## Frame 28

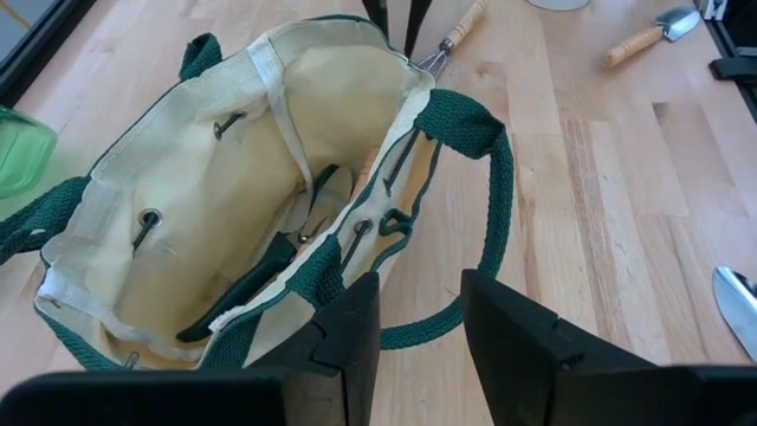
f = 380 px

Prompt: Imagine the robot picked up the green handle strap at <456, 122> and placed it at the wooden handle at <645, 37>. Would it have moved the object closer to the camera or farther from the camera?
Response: Farther.

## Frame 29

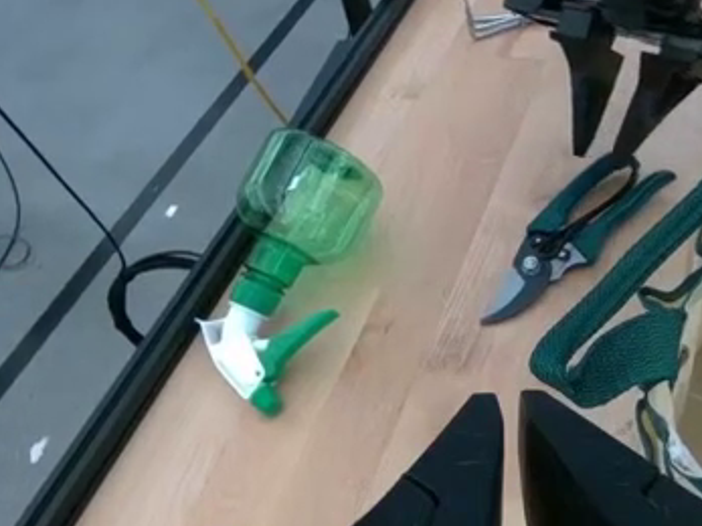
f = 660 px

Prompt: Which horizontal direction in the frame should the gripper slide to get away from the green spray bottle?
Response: Right.

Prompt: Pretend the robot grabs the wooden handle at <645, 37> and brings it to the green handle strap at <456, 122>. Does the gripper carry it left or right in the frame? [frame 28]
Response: Left.

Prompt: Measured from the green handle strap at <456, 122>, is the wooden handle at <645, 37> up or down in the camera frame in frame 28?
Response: Up.

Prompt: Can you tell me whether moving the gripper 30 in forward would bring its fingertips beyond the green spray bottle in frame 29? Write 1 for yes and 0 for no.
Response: 1

